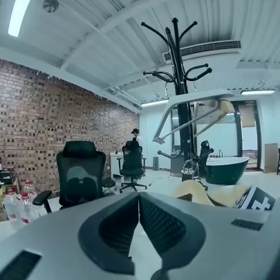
- Could you estimate how far the stand at column 179, row 60 is from the camera?
A: 0.51 metres
B: 1.08 metres
C: 0.24 metres
- A
- Could you estimate how far the spot at column 48, row 157 is from the camera?
A: 3.97 metres
B: 2.16 metres
C: 7.32 metres
- B
- Could you estimate how far the spot at column 182, row 51 is from the camera?
A: 1.91 metres
B: 2.86 metres
C: 1.27 metres
- A
- Could you estimate how far the spot at column 226, row 121 is from the camera?
A: 4.46 metres
B: 7.97 metres
- A
- Could you estimate how far the spot at column 93, row 196 is from the camera?
A: 0.82 metres
B: 1.29 metres
C: 2.01 metres
- B
- Could you estimate how far the spot at column 96, row 156 is from the camera?
A: 0.74 metres
B: 1.36 metres
C: 0.40 metres
D: 0.22 metres
- B
- Need the farther of the spot at column 77, row 147 and the spot at column 119, row 146 from the camera.
A: the spot at column 77, row 147
B: the spot at column 119, row 146
- B
